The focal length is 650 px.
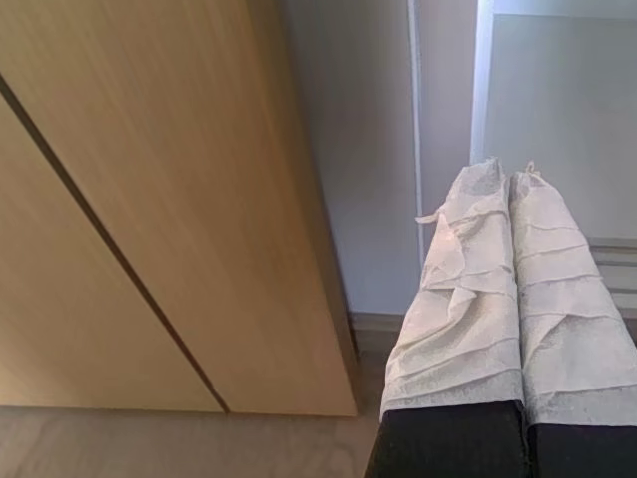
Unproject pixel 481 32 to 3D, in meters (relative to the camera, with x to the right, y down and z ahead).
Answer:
(0.119, -0.151, 0.455)

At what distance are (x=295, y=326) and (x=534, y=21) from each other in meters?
0.770

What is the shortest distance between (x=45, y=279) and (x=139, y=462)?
0.326m

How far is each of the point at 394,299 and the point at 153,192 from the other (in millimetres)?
375

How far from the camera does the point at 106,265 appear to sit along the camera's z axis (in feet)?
1.802

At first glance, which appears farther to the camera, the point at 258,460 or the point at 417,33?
the point at 258,460

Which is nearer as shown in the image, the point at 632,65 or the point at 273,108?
the point at 273,108

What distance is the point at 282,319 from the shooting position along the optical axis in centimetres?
59.4

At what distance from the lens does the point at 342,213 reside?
0.633 m

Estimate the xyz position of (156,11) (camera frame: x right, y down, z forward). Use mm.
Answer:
(-78, -113, 337)

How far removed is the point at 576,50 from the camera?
1.020 metres

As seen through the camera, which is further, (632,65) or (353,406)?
(632,65)

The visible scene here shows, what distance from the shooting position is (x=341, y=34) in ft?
1.508

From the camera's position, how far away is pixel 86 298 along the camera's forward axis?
602 mm

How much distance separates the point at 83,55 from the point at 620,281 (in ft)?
2.163

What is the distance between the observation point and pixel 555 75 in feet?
3.241

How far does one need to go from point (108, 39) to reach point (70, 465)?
2.027ft

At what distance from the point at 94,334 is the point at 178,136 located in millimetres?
314

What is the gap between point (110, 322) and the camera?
635 mm

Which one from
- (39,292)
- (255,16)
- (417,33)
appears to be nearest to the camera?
(255,16)

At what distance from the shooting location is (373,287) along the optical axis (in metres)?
0.740

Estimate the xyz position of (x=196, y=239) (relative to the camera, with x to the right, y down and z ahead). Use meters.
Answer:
(-0.086, 0.000, 0.505)

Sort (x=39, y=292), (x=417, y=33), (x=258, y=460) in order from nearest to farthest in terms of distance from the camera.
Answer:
(x=417, y=33)
(x=39, y=292)
(x=258, y=460)
